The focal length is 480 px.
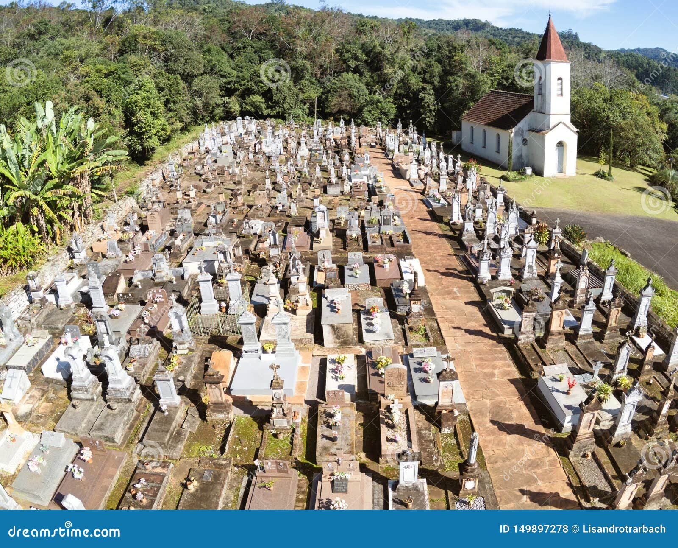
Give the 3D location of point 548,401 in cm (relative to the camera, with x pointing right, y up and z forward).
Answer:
(541, -330, 1228)

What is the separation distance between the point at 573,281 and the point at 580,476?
31.4 ft

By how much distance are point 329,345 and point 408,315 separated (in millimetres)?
2881

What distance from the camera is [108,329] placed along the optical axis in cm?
1479

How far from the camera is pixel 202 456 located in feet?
37.1

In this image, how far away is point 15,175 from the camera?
64.4 ft

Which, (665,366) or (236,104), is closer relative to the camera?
(665,366)

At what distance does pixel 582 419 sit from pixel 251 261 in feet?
47.3

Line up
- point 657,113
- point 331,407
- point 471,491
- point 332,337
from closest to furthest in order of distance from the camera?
1. point 471,491
2. point 331,407
3. point 332,337
4. point 657,113

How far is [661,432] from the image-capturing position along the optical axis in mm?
11352

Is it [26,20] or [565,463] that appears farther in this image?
[26,20]

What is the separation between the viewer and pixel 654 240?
1000 inches

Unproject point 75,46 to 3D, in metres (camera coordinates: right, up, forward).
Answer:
(-27.95, 24.13, 50.53)

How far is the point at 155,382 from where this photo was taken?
40.1 feet

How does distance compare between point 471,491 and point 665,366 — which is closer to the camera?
point 471,491

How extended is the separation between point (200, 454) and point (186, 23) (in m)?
69.4

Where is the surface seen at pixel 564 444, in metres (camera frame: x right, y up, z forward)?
(5.30, -4.00, 11.20)

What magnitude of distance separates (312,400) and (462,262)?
34.2 feet

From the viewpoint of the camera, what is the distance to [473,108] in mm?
44688

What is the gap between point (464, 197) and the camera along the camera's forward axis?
27.1m

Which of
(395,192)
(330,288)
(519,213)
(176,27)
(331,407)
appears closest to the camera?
(331,407)

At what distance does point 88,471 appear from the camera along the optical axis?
34.1 feet
